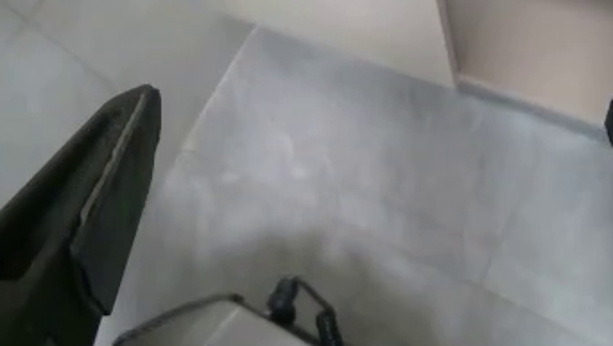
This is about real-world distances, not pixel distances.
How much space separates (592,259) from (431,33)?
38.3 cm

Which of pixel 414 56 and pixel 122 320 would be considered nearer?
pixel 414 56

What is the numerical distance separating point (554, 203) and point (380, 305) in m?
0.285

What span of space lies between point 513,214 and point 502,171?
0.065 meters

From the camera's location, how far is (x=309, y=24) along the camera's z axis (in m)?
0.821

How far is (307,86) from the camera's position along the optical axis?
99.3 cm

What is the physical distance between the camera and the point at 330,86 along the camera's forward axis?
978 millimetres

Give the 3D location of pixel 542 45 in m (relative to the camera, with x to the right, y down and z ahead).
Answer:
(0.313, -0.169, 0.746)

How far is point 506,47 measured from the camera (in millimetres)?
764

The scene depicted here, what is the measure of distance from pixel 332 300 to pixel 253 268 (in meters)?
0.140

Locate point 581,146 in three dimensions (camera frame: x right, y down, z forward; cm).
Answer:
(39.2, -3.8, 80.9)

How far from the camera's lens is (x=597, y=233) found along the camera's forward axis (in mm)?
776

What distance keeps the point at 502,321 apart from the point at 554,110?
0.960 feet

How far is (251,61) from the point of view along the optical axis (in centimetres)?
104.2

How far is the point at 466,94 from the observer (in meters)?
0.890

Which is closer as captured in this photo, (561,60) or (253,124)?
(561,60)

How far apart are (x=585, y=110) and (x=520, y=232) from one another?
7.90 inches

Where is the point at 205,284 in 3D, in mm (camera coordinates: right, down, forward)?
(-158, 174, 965)

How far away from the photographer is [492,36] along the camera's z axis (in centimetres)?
77.7

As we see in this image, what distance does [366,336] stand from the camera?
851 millimetres
